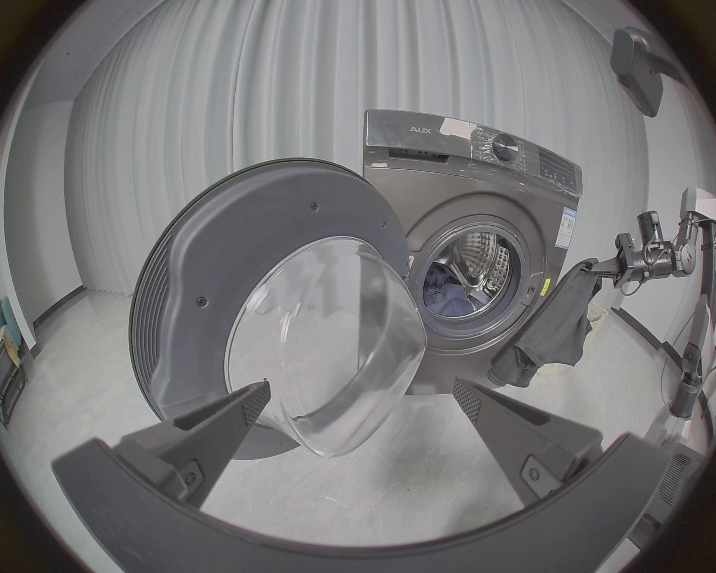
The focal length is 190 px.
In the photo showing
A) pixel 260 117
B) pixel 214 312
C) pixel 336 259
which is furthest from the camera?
pixel 260 117

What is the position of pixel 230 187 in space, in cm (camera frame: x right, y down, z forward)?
(-9.8, -7.6, 12.3)

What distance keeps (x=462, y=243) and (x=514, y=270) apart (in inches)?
10.41

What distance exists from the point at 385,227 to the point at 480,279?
67.7 centimetres

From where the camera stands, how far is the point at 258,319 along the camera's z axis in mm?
162

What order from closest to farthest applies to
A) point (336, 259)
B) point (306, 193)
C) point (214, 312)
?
point (214, 312) < point (306, 193) < point (336, 259)

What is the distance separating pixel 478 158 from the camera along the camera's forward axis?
304mm

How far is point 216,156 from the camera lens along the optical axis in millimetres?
712

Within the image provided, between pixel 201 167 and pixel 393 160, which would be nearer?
pixel 393 160

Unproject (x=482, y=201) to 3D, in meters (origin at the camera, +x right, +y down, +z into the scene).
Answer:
(0.275, -0.186, 0.359)

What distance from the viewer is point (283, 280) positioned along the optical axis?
17.3 centimetres

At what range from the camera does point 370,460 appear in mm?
447

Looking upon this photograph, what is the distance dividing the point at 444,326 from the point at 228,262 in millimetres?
531

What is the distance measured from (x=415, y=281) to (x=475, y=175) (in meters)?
0.271

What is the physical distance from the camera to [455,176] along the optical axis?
0.334m

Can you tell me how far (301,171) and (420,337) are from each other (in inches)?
10.99

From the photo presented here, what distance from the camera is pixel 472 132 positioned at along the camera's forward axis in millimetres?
291

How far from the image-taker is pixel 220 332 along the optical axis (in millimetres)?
140

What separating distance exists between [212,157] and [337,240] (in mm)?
1051

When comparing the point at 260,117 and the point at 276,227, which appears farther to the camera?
the point at 260,117

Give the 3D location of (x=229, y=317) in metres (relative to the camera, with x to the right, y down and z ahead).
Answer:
(-0.107, 0.026, 0.144)

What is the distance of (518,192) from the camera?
328 mm

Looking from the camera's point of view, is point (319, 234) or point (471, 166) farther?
point (471, 166)
